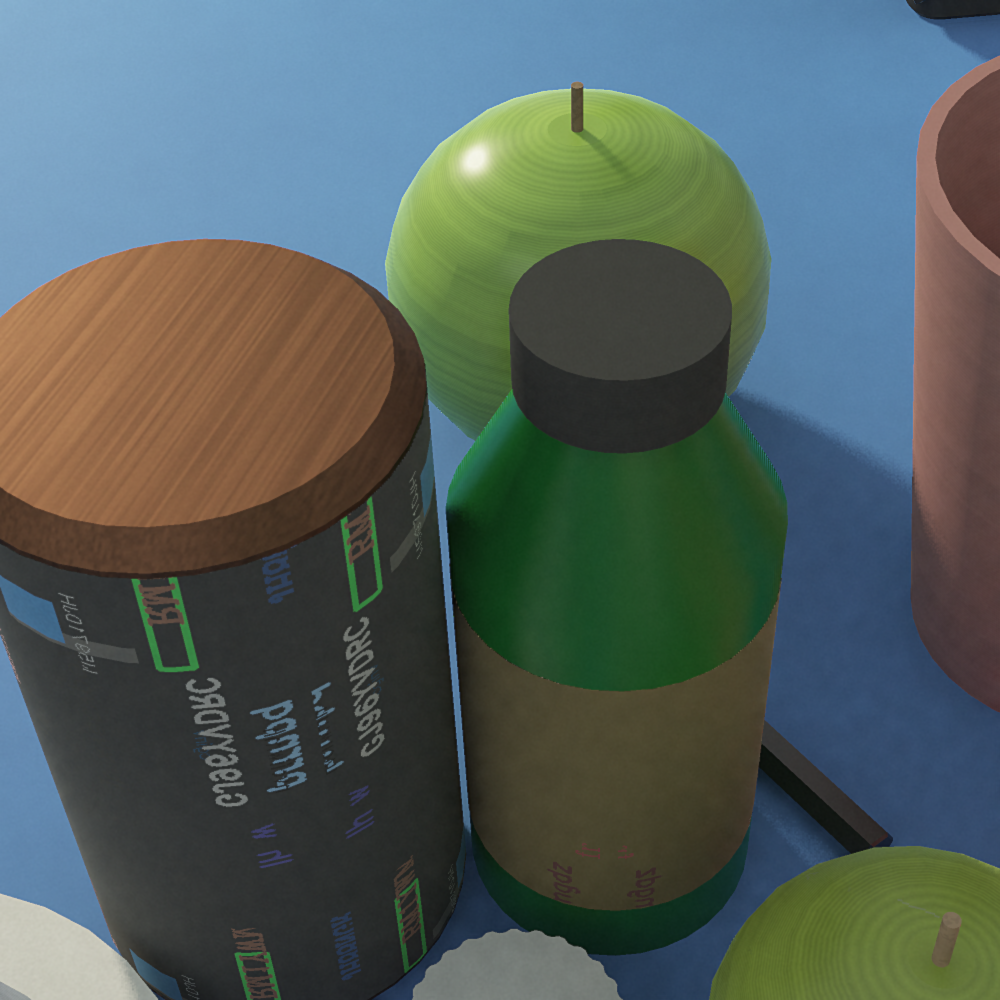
Query: Given point (75,856) and point (613,639), return the one farther from the camera.
Result: Point (75,856).
Query: Given the bottle seen at (615,604) and point (469,740), return the one farther from the camera.
Result: Point (469,740).
Query: Find the depth of the can seen at (234,614). Use mm.
Result: About 218 millimetres.
Query: Give the depth of point (340,883) relative to the camera. Use mm.
Result: About 267 millimetres.
Query: Given point (840,922) and point (992,639), return the one farther from the camera.
Result: Point (992,639).
